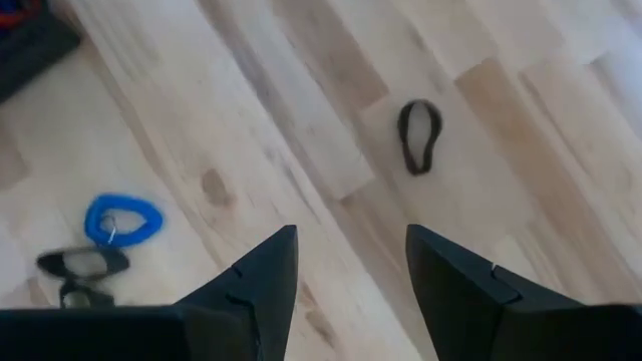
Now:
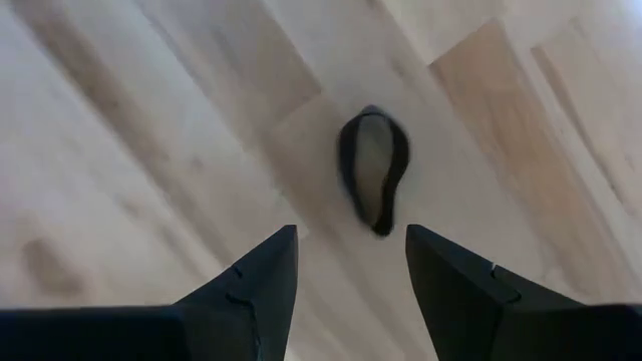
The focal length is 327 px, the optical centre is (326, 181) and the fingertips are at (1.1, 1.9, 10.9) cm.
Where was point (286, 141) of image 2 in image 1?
[366, 122]
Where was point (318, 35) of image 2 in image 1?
[387, 61]
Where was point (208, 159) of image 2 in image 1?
[318, 128]
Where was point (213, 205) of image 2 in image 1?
[318, 155]
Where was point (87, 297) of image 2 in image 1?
[236, 209]
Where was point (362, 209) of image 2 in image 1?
[410, 159]
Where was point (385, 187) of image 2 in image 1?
[426, 147]
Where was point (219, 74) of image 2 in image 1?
[330, 80]
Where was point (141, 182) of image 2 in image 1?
[277, 138]
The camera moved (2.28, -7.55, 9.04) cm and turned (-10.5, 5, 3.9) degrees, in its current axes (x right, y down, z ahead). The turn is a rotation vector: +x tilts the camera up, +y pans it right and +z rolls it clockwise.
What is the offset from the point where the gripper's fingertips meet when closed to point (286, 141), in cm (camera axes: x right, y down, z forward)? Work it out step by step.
In image 1: (366, 122)
Lens distortion: small
Corrected for the turn = (366, 122) rotated by (10.5, -5, -3.9) degrees = (332, 56)
Parallax in y = 56 - 141 = -85 px
Pixels from centre = 56 - 181 = -125 px
Depth = (focal length * move down - pixels from centre * move ahead) / parallax = (327 * (-7.55) - (-125) * 9.04) / (-85) = (-2468.85 - (-1130)) / (-85) = -1338.85 / (-85) = 15.8 cm
Right of the camera = (x - centre x) * depth / focal length = (286 - 326) * 15.8 / 327 = -1.9 cm
Down from the camera = (y - centre y) * depth / focal length = (141 - 181) * 15.8 / 327 = -1.9 cm
Offset = (right, down, depth) - fingertips = (-1.9, -1.9, 15.8) - (1.1, 1.9, 10.9) = (-3.0, -3.8, 4.9) cm
If I closed now, would that point be between the fingertips? no
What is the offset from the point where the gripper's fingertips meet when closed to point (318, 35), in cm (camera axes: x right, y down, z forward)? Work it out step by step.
In image 1: (387, 61)
Lens distortion: small
Corrected for the turn = (387, 61) rotated by (10.5, -5, -3.9) degrees = (351, -14)
Parallax in y = -14 - 35 = -49 px
Pixels from centre = -14 - 181 = -195 px
Depth = (focal length * move down - pixels from centre * move ahead) / parallax = (327 * (-7.55) - (-195) * 9.04) / (-49) = (-2468.85 - (-1762.8)) / (-49) = -706.05 / (-49) = 14.4 cm
Right of the camera = (x - centre x) * depth / focal length = (318 - 326) * 14.4 / 327 = -0.4 cm
Down from the camera = (y - centre y) * depth / focal length = (35 - 181) * 14.4 / 327 = -6.4 cm
Offset = (right, down, depth) - fingertips = (-0.4, -6.4, 14.4) - (1.1, 1.9, 10.9) = (-1.5, -8.3, 3.5) cm
If I closed now, would that point be between the fingertips? no
